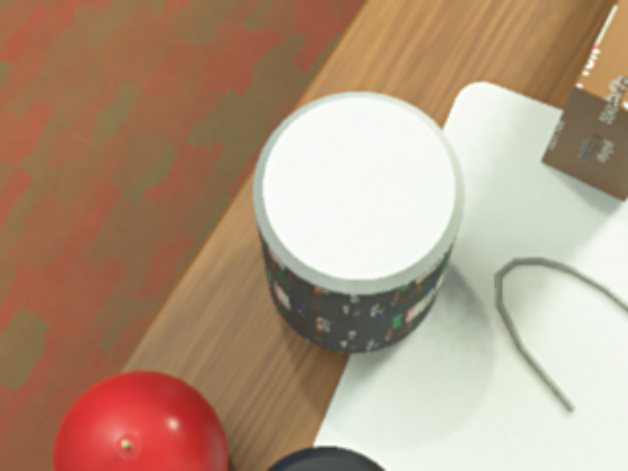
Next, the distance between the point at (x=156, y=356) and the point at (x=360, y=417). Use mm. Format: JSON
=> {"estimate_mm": 89}
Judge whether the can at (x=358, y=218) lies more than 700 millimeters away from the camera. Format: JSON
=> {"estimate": false}
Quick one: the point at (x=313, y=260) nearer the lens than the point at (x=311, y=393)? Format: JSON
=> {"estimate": true}
